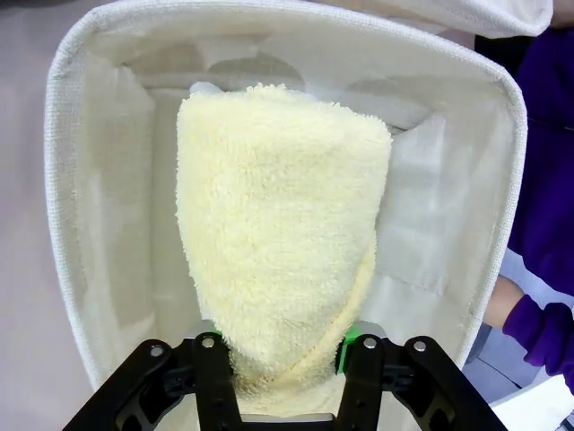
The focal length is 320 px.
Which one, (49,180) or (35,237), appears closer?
(49,180)

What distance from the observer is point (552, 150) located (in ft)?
0.918

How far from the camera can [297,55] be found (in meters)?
0.143

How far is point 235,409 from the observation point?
7.5 cm

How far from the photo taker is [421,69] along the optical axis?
14.4 cm

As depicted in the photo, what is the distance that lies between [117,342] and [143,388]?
10.1 centimetres

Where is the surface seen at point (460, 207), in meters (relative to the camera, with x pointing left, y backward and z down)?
(-0.113, -0.193, -0.009)

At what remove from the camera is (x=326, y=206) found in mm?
98

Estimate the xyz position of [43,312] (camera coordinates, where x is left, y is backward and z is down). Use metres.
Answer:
(0.227, -0.233, 0.085)

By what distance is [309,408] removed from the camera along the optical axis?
0.387 feet

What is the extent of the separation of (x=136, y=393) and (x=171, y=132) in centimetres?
17.5

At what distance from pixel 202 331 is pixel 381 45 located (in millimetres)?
135

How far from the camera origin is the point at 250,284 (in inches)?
4.02

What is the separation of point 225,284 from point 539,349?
0.491 m

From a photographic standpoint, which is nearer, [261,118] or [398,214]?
[261,118]

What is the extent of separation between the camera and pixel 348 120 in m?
0.093

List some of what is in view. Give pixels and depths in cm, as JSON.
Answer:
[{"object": "pale yellow towel", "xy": [278, 224], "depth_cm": 9.8}]

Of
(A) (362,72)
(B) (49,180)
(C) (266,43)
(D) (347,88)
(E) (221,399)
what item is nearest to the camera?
(E) (221,399)
